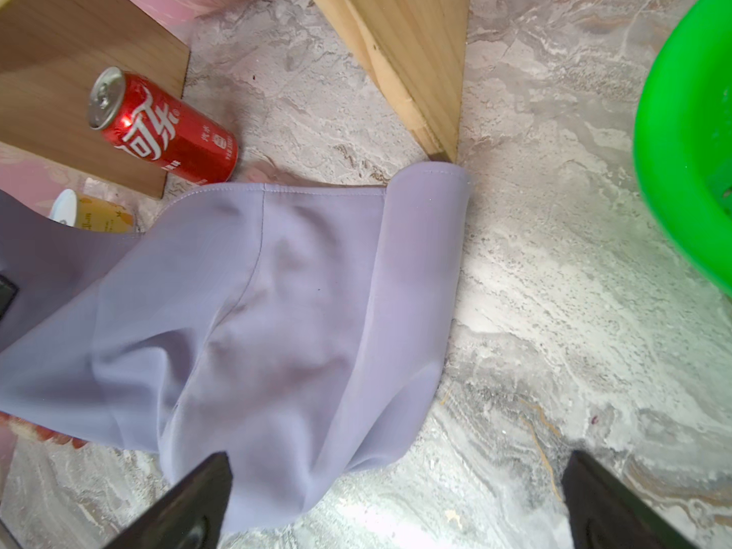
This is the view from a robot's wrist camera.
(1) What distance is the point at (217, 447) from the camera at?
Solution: 10.5 inches
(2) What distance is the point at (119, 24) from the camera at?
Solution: 16.3 inches
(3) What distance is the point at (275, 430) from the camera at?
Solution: 10.3 inches
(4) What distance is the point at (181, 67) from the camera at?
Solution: 19.0 inches
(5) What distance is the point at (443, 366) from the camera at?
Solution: 9.4 inches
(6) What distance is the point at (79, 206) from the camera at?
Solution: 17.2 inches
